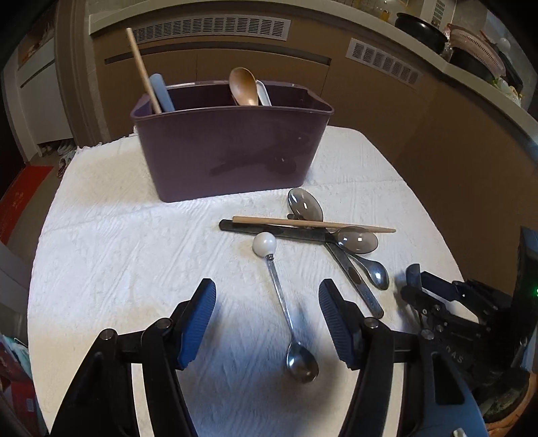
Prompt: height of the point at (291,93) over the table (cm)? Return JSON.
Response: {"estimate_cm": 9.6}

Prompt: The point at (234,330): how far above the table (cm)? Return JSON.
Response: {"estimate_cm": 0.0}

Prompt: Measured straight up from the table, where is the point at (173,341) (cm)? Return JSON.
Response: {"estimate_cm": 8.7}

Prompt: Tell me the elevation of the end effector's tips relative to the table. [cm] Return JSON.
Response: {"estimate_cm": 4.7}

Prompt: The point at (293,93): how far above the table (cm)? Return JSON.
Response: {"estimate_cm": 9.7}

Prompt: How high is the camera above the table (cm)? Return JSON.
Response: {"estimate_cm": 17.2}

